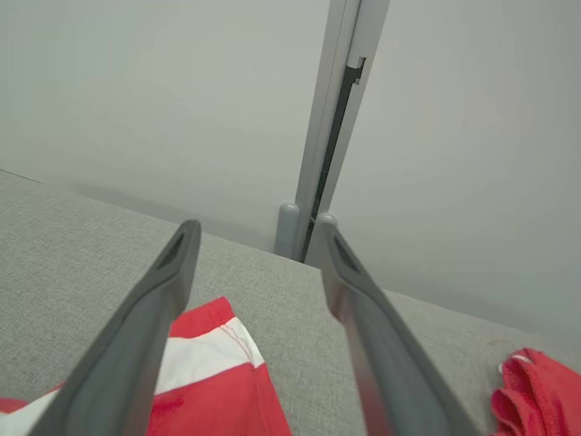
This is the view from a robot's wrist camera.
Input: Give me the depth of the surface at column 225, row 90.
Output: It's roughly 472 mm from the lens.
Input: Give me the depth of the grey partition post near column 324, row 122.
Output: It's roughly 469 mm from the lens.
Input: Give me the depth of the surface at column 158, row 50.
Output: It's roughly 461 mm from the lens.
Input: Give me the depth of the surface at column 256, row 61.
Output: It's roughly 435 mm from the lens.
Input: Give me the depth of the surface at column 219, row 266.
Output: It's roughly 280 mm from the lens.
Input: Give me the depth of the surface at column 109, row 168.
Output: It's roughly 656 mm from the lens.
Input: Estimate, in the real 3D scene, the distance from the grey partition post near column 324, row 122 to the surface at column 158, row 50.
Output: Roughly 295 mm.
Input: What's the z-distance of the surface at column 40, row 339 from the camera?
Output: 189 mm from the camera.
